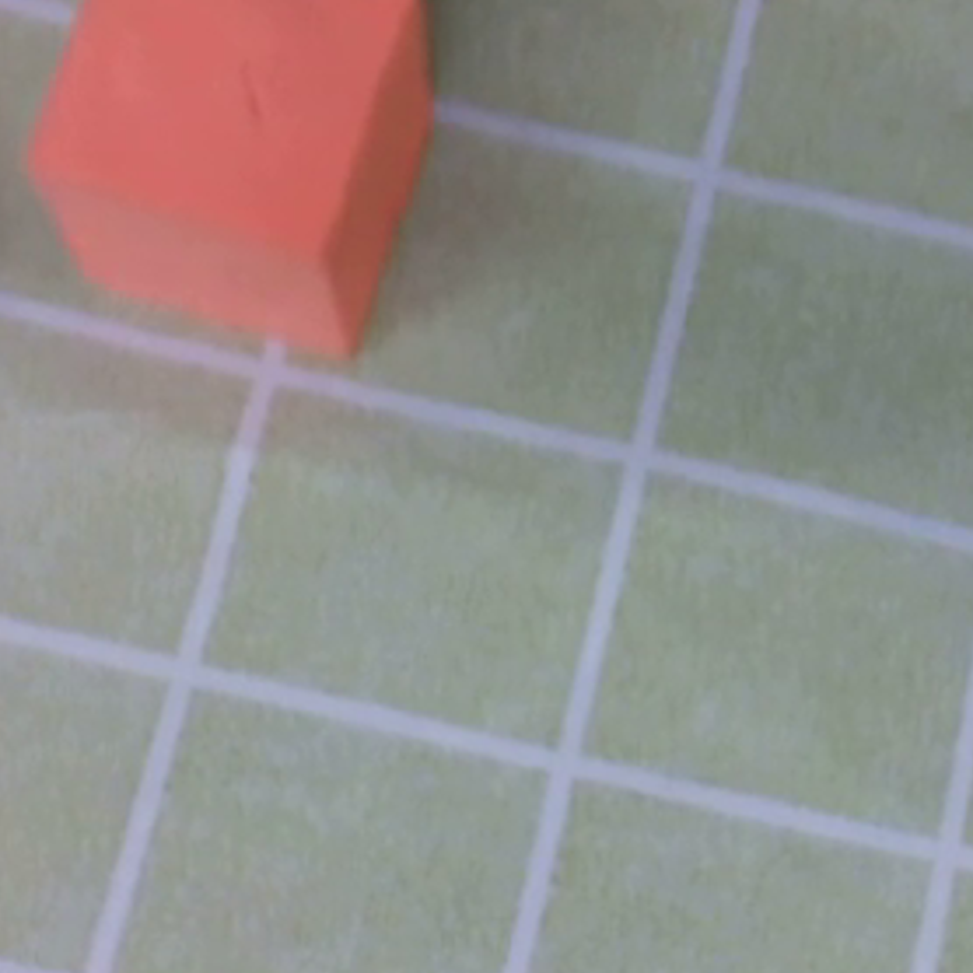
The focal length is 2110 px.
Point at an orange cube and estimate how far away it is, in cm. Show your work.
Location: (236, 117)
Edge pixels: (62, 66), (415, 179)
Size in the image = √((415 − 62)² + (179 − 66)²) = 371 px
Real size ≈ 4.5 cm
Depth = focal length × real size ÷ size in the image = 2110 × 4.5 ÷ 371 = 25.6 cm
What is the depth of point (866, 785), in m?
0.261
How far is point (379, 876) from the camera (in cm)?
25.5
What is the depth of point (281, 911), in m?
0.254
